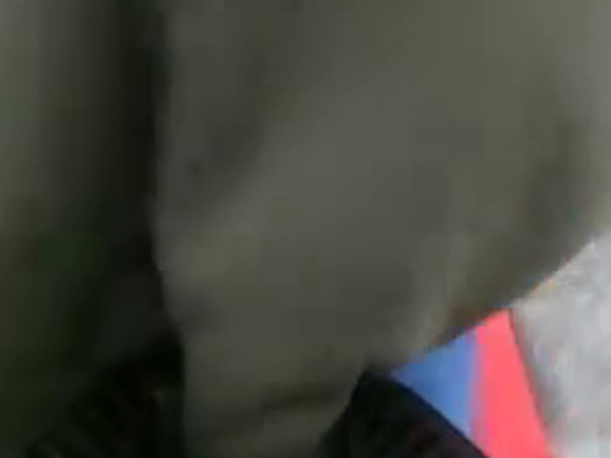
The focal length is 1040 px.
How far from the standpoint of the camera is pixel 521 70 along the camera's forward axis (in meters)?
0.118

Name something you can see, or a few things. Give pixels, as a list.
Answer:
- blue shirt (424, 378)

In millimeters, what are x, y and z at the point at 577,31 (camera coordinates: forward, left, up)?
(118, -31, 23)

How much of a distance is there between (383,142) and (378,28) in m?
0.013

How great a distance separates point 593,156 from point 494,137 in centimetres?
1.3

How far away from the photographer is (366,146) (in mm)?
118

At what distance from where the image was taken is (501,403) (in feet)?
0.558

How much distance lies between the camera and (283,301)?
122 mm

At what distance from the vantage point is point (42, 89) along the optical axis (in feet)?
0.418

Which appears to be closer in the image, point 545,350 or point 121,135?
point 121,135

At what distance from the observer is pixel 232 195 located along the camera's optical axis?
0.398 ft

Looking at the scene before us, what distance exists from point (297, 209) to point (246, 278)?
0.010 meters

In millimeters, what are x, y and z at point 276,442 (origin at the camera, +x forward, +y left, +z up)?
(121, 3, -25)

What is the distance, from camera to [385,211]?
0.393ft

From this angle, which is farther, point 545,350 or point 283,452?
point 545,350

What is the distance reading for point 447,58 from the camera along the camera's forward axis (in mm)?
117
